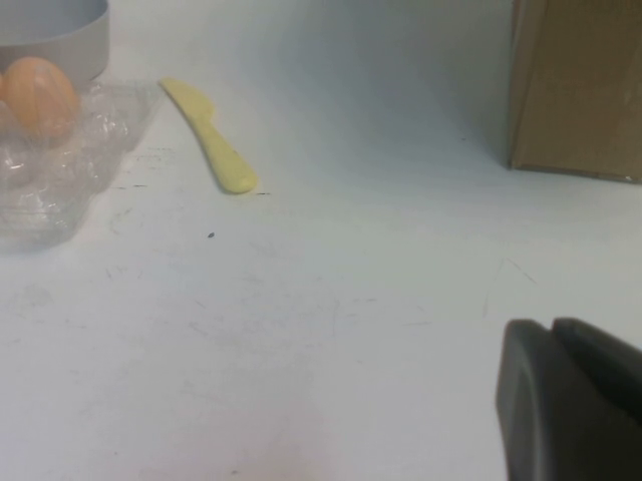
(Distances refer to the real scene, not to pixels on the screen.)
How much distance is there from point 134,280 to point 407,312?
143 mm

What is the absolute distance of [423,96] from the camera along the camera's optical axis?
0.454m

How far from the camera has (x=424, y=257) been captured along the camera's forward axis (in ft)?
1.067

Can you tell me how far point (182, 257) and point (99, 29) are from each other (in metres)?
0.236

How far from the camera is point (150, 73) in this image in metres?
0.489

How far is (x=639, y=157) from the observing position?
1.175ft

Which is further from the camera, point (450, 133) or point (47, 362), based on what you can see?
point (450, 133)

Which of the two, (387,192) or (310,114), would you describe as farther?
(310,114)

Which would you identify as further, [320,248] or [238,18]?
[238,18]

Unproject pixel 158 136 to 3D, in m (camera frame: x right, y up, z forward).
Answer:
(-0.107, 0.077, 0.423)

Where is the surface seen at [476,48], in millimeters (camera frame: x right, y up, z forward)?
(135, 165, 505)

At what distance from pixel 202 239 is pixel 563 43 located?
229 millimetres

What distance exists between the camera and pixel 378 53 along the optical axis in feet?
1.652

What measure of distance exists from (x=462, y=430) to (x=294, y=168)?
0.207 meters

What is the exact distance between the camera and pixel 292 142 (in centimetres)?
41.6

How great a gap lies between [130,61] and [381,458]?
0.399 meters

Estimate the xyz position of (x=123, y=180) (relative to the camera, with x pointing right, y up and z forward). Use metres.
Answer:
(-0.120, 0.042, 0.387)

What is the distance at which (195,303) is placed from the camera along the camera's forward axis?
1.009ft

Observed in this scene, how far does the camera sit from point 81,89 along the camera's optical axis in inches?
17.95

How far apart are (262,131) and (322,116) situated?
0.152 ft

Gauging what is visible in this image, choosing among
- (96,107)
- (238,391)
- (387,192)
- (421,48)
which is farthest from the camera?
(421,48)

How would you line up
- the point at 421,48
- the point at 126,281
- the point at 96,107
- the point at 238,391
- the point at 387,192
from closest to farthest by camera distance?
1. the point at 238,391
2. the point at 126,281
3. the point at 387,192
4. the point at 96,107
5. the point at 421,48

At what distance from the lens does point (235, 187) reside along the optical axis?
37.4 centimetres
